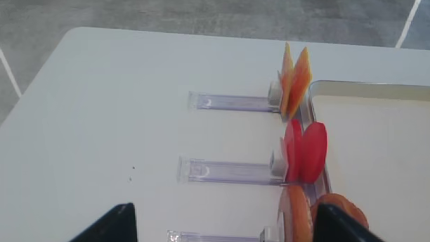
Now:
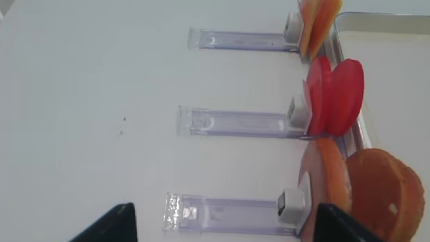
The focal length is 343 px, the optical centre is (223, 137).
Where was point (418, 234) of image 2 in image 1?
out of view
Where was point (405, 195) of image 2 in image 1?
hidden
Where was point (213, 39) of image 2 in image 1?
[209, 101]
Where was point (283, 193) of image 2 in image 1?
[263, 229]
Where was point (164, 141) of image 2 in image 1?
[166, 186]
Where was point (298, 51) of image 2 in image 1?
[280, 112]
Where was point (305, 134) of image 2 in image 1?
[284, 182]
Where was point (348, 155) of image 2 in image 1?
[316, 198]
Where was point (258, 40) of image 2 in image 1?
[246, 102]
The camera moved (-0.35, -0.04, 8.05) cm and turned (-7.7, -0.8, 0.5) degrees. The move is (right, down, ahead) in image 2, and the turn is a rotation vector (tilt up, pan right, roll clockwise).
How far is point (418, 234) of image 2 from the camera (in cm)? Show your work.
Match in image 1: out of view, so can't triangulate
Depth by eye ~ 33.0 cm
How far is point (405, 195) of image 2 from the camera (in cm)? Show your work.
Match in image 1: hidden, so can't triangulate
Depth by eye ~ 24.5 cm
